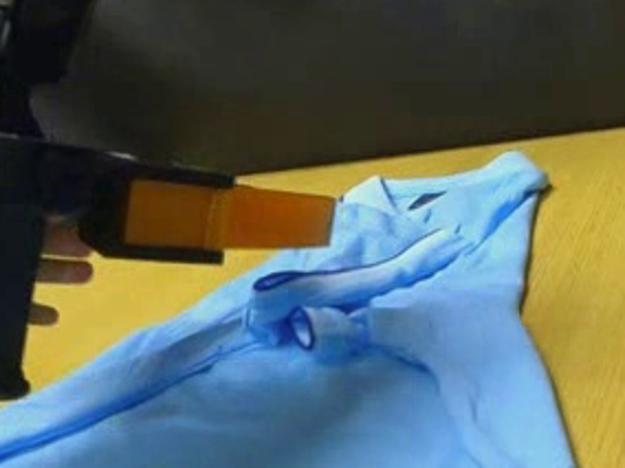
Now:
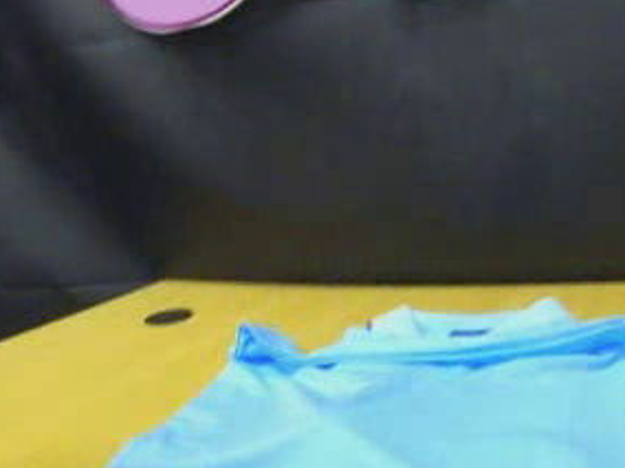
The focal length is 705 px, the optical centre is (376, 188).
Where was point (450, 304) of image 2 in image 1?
[423, 170]
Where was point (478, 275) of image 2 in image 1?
[459, 141]
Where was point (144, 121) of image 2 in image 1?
[119, 37]
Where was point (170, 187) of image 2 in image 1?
[156, 95]
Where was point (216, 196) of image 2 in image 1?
[198, 97]
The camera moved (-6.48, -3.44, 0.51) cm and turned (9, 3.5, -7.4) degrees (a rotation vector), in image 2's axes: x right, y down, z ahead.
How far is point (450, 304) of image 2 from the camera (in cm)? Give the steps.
Match in image 1: (423, 170)
Lens distortion: too large to triangulate
Estimated depth: about 65.6 cm
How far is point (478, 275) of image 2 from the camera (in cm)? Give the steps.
Match in image 1: (459, 141)
Lens distortion: too large to triangulate
Estimated depth: about 70.7 cm
